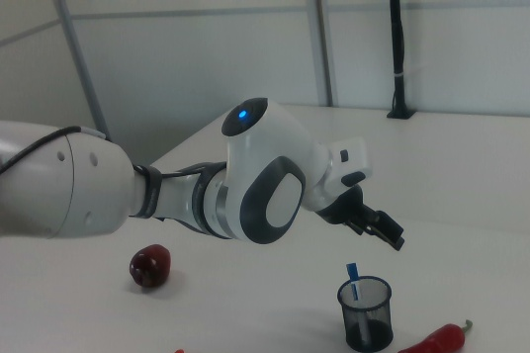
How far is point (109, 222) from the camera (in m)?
0.595
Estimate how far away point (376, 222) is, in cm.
87.0
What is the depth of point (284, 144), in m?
0.751
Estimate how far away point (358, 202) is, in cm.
87.6
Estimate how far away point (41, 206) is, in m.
0.542
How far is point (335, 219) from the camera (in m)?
0.876
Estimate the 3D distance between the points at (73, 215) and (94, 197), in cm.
2.5
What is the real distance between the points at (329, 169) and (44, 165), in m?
0.381
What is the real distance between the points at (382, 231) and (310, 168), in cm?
15.7
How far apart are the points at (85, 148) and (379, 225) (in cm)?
43.9
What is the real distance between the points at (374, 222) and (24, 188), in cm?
48.4
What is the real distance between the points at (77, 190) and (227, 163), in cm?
22.5
